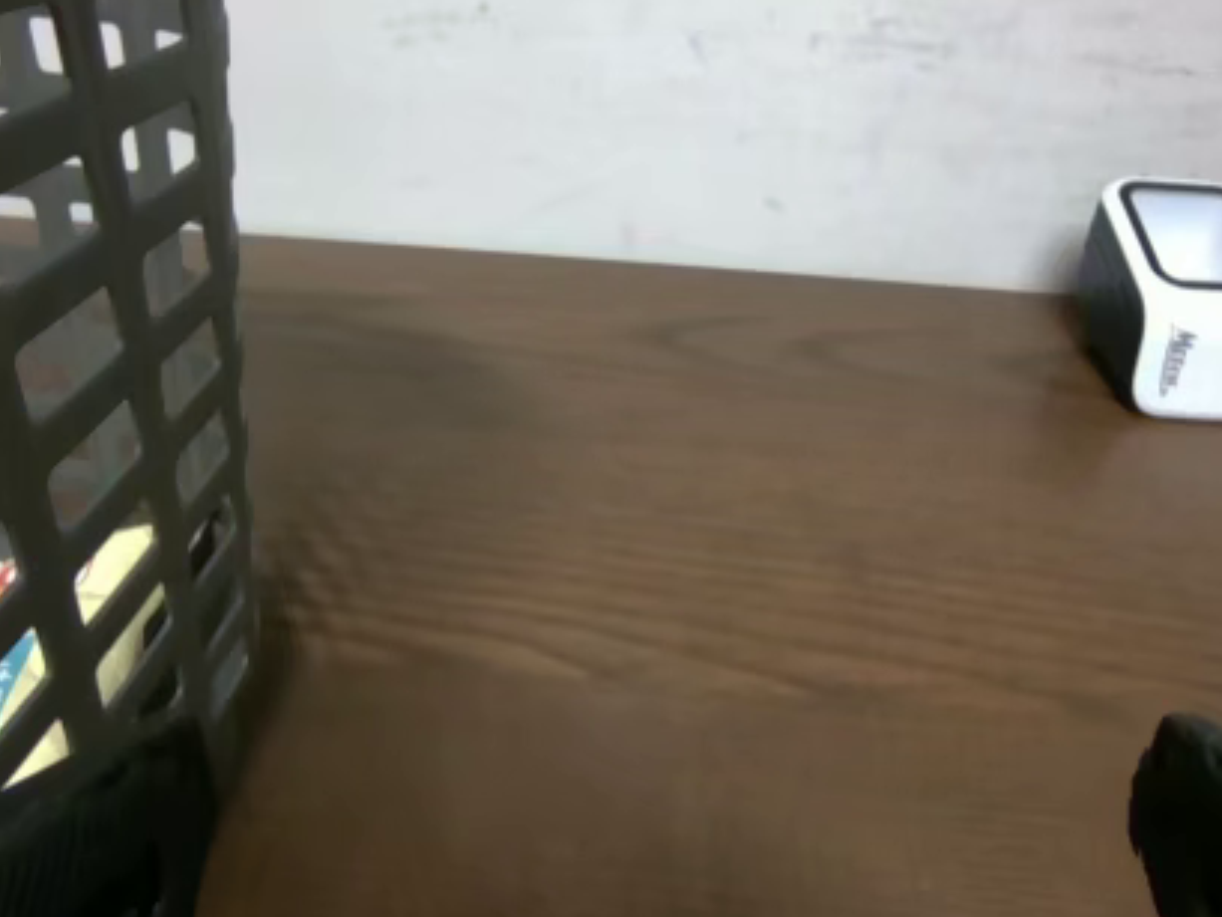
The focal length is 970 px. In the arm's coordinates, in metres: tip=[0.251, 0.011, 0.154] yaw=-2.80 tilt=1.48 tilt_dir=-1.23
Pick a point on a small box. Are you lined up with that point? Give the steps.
Small box: pixel (1202, 315)
Going straight down, the gripper lands: below the picture
Error right in the picture ≈ 0.256 m
Error up in the picture ≈ 0.349 m
Picture right, in the arm's axes = (cos(yaw), sin(yaw)) = (cos(-2.80), sin(-2.80)) = (-0.942, -0.335)
Picture up, in the arm's axes = (-sin(yaw), cos(yaw)) = (0.335, -0.942)
Move = error right · picture right + error up · picture up = 0.256 · (-0.942, -0.335) + 0.349 · (0.335, -0.942) = (-0.124, -0.415) m
Goal = tip + move = (0.251, 0.011) + (-0.124, -0.415) = (0.127, -0.404) m
Length of the move = √((-0.124)² + (-0.415)²) = 0.433 m
Lined up (within 0.02 m)? 0.433 ≥ 0.02, so no
